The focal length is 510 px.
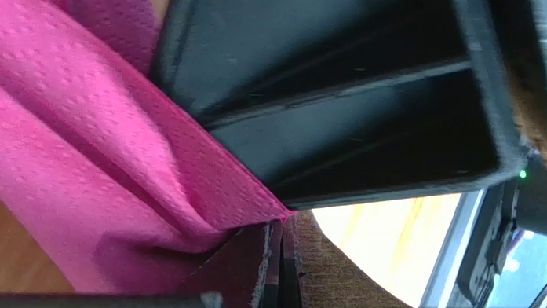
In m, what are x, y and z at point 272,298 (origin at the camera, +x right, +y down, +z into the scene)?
(0.000, 0.022, 0.077)

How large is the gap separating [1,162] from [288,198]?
0.170ft

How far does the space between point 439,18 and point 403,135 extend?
26 mm

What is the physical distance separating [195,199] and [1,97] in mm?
38

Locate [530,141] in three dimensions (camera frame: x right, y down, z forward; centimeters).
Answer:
(4.2, -0.2, 8.1)

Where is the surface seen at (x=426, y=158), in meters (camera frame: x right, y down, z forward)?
(0.027, 0.001, 0.089)

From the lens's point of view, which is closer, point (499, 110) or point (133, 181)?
point (499, 110)

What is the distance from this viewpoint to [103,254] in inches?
4.00

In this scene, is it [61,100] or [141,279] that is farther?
[141,279]

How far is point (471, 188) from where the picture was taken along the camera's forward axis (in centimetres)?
8.5

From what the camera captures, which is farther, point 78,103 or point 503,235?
point 503,235

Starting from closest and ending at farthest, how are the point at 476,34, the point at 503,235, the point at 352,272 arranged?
1. the point at 476,34
2. the point at 352,272
3. the point at 503,235

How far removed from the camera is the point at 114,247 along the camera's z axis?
0.334ft

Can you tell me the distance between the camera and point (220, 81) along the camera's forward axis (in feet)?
0.288

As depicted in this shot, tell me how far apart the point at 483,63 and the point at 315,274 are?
0.141 ft

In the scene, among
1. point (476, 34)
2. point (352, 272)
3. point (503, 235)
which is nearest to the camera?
point (476, 34)

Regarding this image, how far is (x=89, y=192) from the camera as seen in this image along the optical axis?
0.092 metres

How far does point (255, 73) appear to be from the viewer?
8.7 cm

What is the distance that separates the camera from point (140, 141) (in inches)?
3.50

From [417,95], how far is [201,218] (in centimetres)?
4.8

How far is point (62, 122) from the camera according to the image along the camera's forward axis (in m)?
0.086

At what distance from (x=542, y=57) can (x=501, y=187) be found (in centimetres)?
35.7

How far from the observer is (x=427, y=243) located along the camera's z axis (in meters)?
0.301
